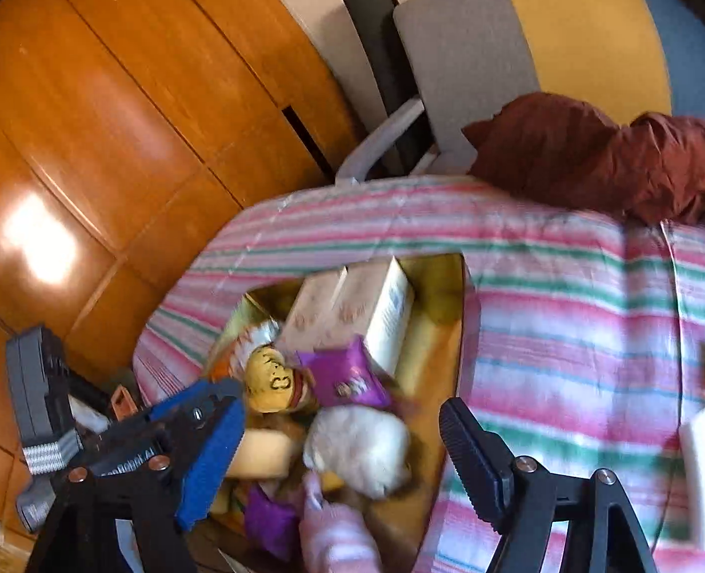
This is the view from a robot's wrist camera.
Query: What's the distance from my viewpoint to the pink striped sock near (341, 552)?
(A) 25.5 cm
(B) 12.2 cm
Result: B
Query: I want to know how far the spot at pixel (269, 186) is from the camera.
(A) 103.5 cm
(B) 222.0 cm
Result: A
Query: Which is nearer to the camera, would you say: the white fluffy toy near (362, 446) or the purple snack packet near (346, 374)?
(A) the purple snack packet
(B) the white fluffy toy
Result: B
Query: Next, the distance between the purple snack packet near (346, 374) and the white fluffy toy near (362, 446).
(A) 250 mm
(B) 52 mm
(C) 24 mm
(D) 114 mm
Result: B
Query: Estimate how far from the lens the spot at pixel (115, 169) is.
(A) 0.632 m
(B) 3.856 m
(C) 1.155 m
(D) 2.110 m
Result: A
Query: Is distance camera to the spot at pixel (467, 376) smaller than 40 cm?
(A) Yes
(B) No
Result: A
